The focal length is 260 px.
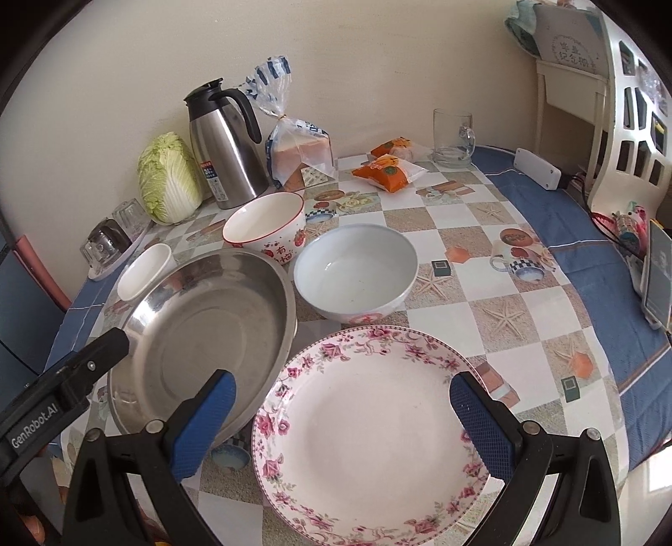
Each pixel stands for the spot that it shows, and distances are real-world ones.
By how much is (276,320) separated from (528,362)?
0.789 feet

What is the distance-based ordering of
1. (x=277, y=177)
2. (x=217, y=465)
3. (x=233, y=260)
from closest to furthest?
(x=217, y=465) → (x=233, y=260) → (x=277, y=177)

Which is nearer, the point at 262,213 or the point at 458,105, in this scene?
the point at 262,213

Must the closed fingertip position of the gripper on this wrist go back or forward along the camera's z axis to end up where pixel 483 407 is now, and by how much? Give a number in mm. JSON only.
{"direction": "back", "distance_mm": 54}

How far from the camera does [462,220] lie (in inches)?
12.77

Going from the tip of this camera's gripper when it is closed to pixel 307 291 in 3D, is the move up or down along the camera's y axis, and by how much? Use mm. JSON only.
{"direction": "up", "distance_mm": 41}

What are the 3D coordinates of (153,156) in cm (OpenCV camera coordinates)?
(-37.8, -28.1, 36.1)

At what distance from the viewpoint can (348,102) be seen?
1.469 ft

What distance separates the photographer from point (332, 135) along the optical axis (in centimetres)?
50.8

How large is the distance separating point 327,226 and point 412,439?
29.7 cm

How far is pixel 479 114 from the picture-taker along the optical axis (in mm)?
438

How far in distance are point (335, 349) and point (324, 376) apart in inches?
0.99

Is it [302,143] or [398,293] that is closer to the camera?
[398,293]

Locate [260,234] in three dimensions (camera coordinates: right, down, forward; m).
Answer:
(-0.120, -0.092, 0.367)

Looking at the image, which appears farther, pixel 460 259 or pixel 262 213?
pixel 262 213

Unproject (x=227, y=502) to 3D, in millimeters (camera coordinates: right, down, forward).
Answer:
(-96, 176, 152)

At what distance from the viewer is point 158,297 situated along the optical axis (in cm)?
26.5

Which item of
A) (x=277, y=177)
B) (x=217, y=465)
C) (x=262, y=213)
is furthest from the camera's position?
(x=277, y=177)

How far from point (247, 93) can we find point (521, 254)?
20.34 inches

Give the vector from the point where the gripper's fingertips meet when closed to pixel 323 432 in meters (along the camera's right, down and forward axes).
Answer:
(-0.015, 0.072, 0.055)

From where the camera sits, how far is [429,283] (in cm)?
26.7

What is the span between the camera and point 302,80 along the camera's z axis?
0.403 m

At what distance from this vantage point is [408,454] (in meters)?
0.162

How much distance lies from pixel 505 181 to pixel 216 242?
53.7 cm

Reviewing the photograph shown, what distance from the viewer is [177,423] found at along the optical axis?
2.61 inches

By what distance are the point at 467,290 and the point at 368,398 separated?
153 mm

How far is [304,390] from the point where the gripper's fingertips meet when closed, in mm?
94
